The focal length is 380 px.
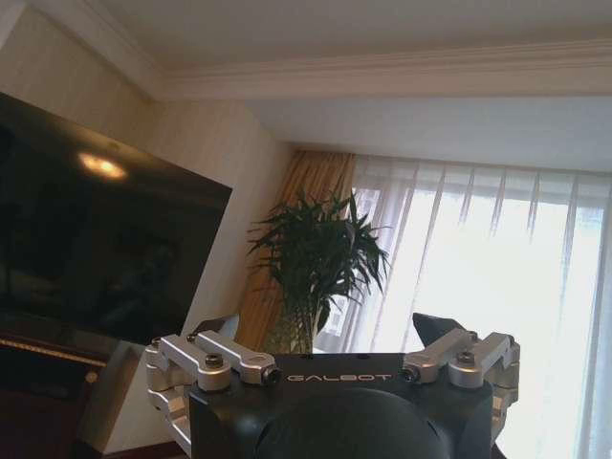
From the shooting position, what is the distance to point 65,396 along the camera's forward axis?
1.575 metres

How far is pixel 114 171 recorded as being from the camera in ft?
6.088

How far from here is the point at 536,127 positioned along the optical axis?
1.796 metres

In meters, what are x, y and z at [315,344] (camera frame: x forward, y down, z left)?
(2.547, 0.758, -0.051)

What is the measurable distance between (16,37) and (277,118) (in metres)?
1.472

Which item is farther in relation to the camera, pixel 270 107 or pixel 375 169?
pixel 375 169

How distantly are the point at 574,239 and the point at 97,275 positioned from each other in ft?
8.375

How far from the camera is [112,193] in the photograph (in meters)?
1.843

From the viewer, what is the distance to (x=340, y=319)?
2541mm

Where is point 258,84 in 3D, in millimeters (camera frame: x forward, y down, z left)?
(2292, -906, 298)

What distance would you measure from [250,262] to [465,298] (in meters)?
1.449

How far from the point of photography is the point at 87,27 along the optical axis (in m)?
2.191

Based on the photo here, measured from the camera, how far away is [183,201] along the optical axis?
6.479ft

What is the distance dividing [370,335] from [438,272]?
0.588m

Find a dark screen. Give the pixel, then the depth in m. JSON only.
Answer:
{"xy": [85, 250], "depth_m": 1.776}

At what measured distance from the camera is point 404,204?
8.556 ft

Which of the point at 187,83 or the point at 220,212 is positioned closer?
the point at 220,212
